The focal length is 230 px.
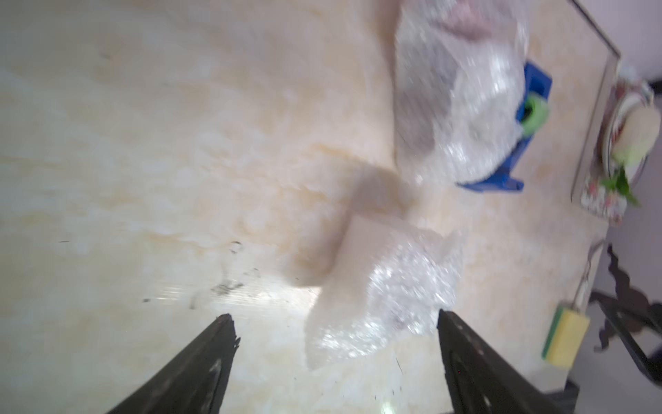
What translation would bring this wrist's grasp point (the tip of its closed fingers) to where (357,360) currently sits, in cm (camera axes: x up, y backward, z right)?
(-15.2, -21.6, 3.2)

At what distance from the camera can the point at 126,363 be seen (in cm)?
21.2

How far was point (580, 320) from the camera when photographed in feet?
1.626

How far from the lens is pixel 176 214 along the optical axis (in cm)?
21.3

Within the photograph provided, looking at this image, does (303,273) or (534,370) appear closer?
(303,273)

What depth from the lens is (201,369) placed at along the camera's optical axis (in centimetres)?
7.4

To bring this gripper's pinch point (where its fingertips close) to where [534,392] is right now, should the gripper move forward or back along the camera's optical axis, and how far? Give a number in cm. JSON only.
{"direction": "back", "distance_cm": 3.5}

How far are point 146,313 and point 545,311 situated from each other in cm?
68.9

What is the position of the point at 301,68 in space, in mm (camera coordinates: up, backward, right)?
(127, -239, -33)

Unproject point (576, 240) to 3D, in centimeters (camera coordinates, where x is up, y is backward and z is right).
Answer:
(-8.3, -49.9, 52.8)

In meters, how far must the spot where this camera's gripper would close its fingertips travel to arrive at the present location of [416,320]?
0.166

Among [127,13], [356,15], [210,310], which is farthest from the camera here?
[356,15]

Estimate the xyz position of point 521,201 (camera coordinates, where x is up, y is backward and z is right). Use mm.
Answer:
(-3, -409, 335)

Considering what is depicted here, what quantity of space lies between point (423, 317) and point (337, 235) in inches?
4.70

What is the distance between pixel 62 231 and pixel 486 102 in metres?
0.385

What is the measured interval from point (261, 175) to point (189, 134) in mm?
71

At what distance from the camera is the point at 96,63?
0.180 meters

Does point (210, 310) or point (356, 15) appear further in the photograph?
point (356, 15)

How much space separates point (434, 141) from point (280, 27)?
0.597 ft

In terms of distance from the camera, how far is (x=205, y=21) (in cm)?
20.4

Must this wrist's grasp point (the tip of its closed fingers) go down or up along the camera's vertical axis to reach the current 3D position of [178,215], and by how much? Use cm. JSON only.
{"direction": "up", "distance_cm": 3.7}

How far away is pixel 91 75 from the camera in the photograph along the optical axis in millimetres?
180

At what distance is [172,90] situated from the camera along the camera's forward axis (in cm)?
20.1

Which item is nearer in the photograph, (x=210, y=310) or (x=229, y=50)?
(x=229, y=50)

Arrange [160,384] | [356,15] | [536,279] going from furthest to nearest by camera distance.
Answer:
[536,279]
[356,15]
[160,384]

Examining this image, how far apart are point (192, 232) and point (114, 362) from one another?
0.127 m

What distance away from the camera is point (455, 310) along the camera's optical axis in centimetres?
37.6
